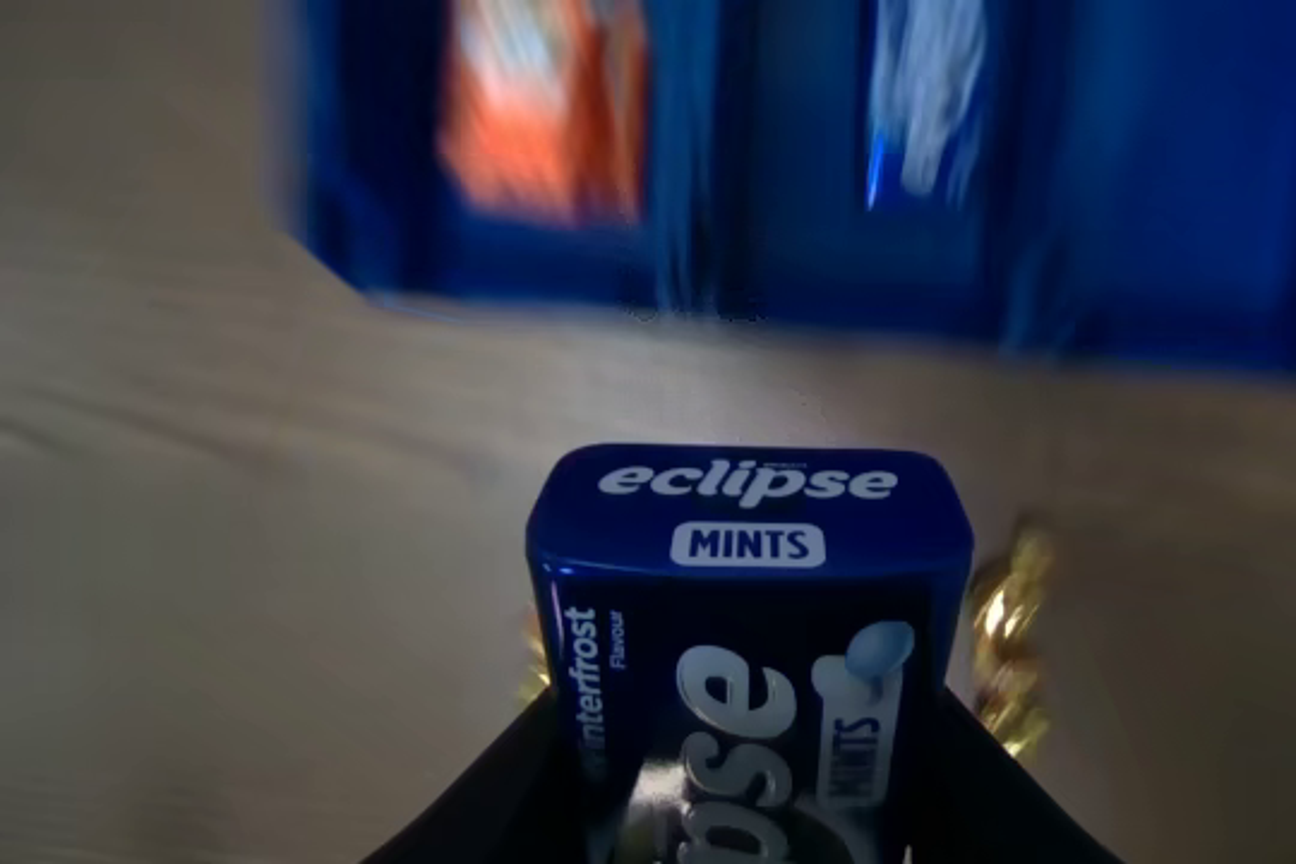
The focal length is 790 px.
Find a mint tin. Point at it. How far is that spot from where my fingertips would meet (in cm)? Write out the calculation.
Where the fingertips would meet: pixel (766, 681), depth ≈ 9.9 cm
Mint tin: pixel (747, 577), depth ≈ 6.2 cm
Ahead = object depth - fingertip depth = 6.2 - 9.9 = -3.7 cm
Right of the fingertips ≈ -0.2 cm
Down from the fingertips ≈ -2.0 cm
Straight-line distance = √(ahead² + right² + down²) = √((-3.7)² + (-0.2)² + (-2.0)²) = 4.2 cm
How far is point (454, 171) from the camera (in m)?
0.235
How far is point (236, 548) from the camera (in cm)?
29.6
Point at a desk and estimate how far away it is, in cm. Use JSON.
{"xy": [195, 553], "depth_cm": 29.7}
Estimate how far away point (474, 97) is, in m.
0.228
